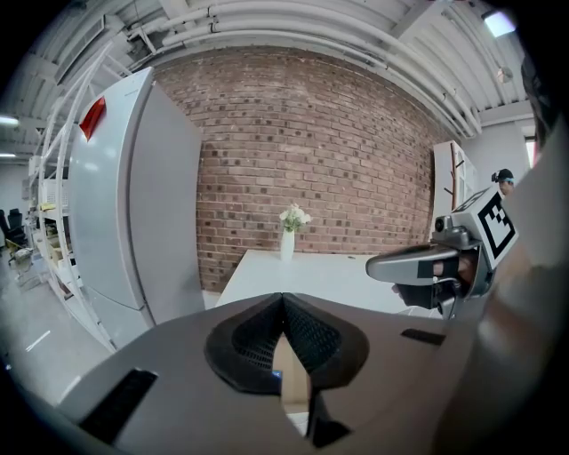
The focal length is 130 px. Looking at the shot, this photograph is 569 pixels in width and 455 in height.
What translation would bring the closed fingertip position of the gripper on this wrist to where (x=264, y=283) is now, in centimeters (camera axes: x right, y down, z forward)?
(-8.7, 17.9, 42.3)

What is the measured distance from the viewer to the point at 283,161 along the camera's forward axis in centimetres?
82.4

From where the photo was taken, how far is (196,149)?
649 millimetres

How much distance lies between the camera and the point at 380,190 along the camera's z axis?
3.031 ft

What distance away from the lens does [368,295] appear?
0.482 m

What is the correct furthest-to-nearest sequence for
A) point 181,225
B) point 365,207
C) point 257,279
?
point 365,207
point 181,225
point 257,279

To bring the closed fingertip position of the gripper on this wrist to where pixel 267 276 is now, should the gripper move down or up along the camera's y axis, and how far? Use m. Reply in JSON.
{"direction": "down", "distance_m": 0.169}

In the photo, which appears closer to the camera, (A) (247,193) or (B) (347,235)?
(A) (247,193)

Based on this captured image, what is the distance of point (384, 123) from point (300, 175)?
95.3 cm

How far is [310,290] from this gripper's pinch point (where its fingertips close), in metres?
0.464

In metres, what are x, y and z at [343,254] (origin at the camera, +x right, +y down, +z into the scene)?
(0.459, 0.202, 0.966)

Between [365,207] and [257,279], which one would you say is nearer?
[257,279]

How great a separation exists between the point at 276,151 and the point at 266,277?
2.500 ft

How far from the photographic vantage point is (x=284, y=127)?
0.781 metres

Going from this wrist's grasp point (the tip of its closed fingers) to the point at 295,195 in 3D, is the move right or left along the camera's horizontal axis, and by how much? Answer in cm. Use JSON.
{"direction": "right", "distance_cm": 7.2}

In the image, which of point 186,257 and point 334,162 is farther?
point 334,162

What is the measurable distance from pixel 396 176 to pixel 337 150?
61.4 centimetres

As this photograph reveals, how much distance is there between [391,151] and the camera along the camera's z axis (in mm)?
875

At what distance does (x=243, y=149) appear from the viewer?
788 millimetres

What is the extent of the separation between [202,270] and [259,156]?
3.021ft

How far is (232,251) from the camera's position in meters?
0.904

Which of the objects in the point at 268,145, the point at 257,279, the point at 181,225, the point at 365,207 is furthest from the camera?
the point at 365,207

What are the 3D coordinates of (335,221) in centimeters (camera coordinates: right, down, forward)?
(37.6, -4.7, 93.2)

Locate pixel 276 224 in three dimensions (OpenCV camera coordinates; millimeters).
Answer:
(-44, -26, 897)

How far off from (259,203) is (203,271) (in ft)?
2.203

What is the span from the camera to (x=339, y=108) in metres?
0.780

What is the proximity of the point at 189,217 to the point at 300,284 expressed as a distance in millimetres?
717
